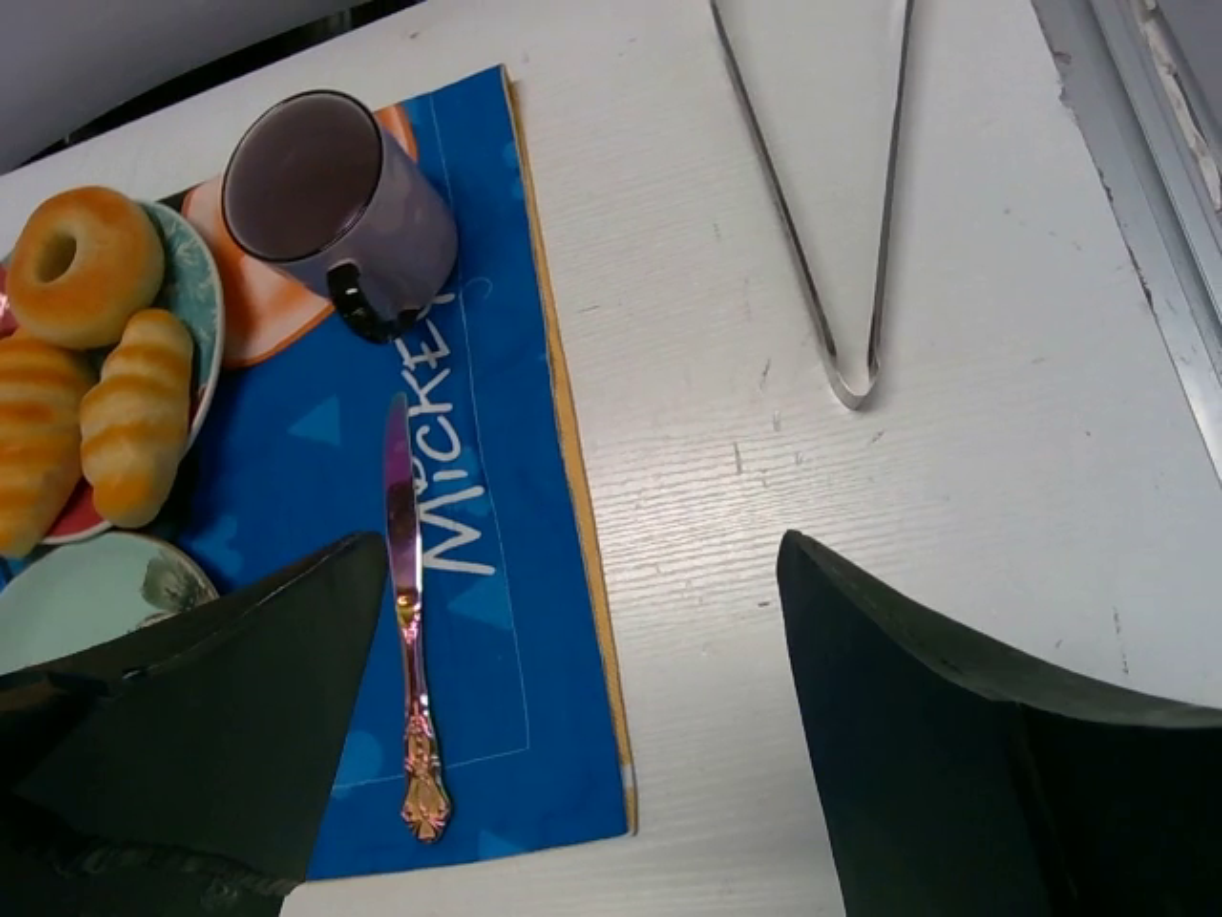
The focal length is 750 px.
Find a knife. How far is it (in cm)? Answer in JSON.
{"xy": [405, 631], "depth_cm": 38.0}
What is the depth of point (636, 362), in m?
0.38
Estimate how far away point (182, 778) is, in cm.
8.2
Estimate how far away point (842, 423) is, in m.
0.34
